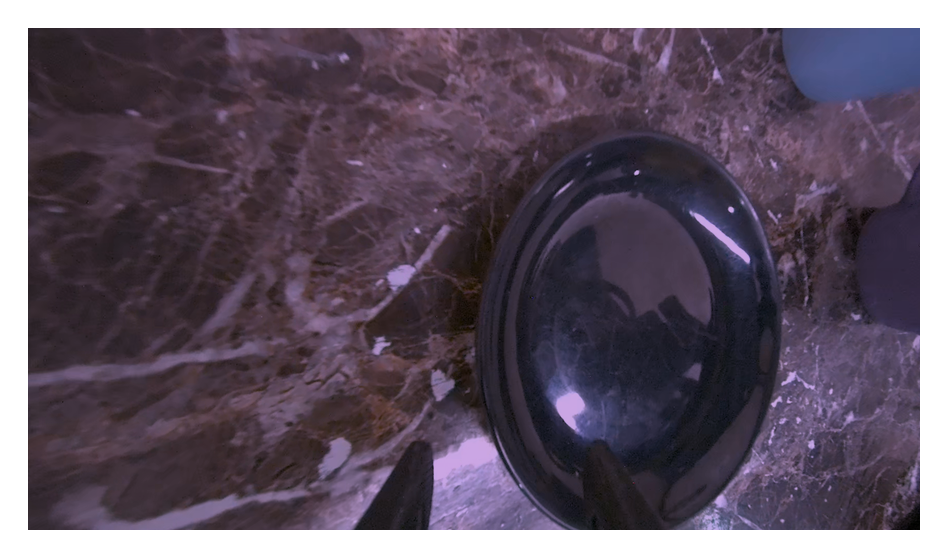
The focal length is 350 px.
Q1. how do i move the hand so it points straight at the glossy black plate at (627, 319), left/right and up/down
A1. 0.052 m right and 0.001 m up in the end effector's frame.

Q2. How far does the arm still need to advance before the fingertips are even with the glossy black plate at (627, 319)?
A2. Around 0.061 m forward.

